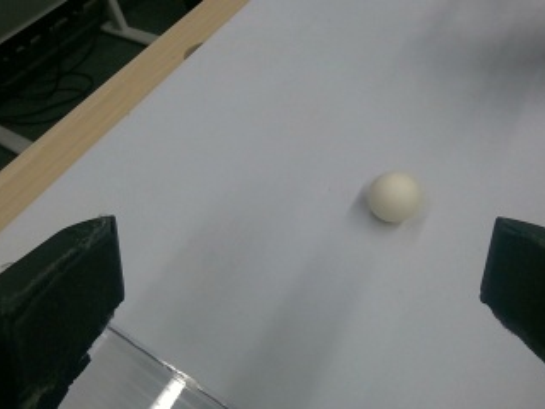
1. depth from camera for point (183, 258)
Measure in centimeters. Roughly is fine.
I'd say 31 centimeters.
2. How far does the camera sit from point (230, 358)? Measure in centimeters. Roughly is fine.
I'd say 26 centimeters.
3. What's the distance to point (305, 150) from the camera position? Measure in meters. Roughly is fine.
It's about 0.36 meters away.
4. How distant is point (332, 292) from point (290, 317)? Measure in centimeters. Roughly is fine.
Approximately 4 centimeters.
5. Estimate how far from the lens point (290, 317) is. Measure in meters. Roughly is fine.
Looks like 0.27 meters.
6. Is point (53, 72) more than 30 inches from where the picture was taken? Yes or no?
Yes
